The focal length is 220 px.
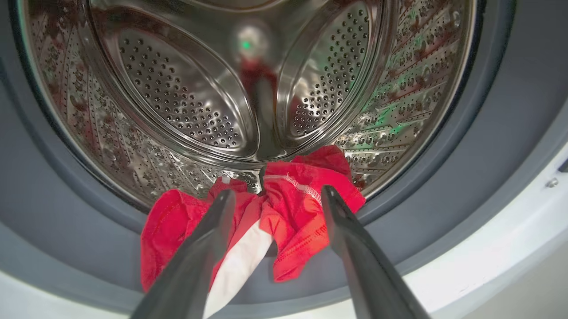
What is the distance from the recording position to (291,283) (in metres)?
0.189

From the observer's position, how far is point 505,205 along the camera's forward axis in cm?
13.2

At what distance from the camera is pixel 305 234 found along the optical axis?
0.592ft

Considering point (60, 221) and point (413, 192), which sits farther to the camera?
point (413, 192)

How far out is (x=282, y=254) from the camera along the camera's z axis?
0.182 m

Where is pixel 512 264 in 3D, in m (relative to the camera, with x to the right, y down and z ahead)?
(0.201, 0.096, 0.177)

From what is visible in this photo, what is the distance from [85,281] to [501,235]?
0.905 ft

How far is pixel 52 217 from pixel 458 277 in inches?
11.69

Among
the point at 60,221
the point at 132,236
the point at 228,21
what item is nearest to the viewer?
the point at 60,221

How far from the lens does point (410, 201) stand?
0.642ft

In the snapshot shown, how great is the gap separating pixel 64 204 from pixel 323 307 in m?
0.203

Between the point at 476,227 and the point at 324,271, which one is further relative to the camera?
the point at 324,271

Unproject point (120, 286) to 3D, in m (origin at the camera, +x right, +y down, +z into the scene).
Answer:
(-0.102, 0.085, 0.136)

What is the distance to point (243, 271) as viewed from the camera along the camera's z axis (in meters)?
0.175

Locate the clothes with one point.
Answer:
[302, 212]

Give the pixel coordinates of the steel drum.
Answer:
[186,110]

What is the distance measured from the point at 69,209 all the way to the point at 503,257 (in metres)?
0.329

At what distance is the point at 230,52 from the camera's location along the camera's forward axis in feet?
1.081

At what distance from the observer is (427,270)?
169 millimetres
